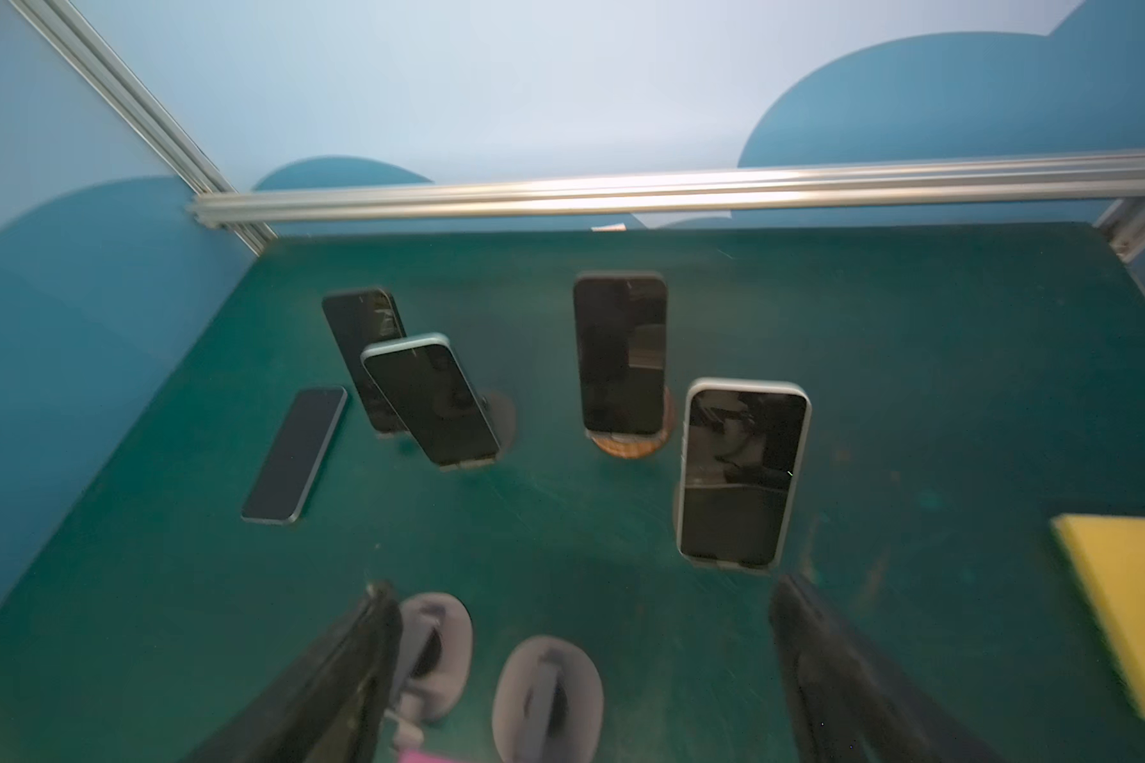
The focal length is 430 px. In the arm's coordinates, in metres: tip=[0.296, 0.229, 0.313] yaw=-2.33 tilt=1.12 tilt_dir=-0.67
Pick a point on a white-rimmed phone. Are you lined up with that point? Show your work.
White-rimmed phone: pixel (746, 420)
Going straight down, the gripper lands at: (647, 669)
Offset right in the picture ≈ 0.081 m
Offset up in the picture ≈ 0.112 m
Picture right, in the arm's axes = (cos(yaw), sin(yaw)) = (cos(-2.33), sin(-2.33)) = (-0.688, -0.725)
Picture up, in the arm's axes = (-sin(yaw), cos(yaw)) = (0.725, -0.688)
Move = offset right · picture right + offset up · picture up = 0.081 · (-0.688, -0.725) + 0.112 · (0.725, -0.688) = (0.025, -0.136) m
Target = tip + move = (0.296, 0.229) + (0.025, -0.136) = (0.321, 0.093) m
Distance to move = √(0.025² + (-0.136)²) = 0.138 m
Lined up (within 0.02 m)? 0.138 ≥ 0.02, so no
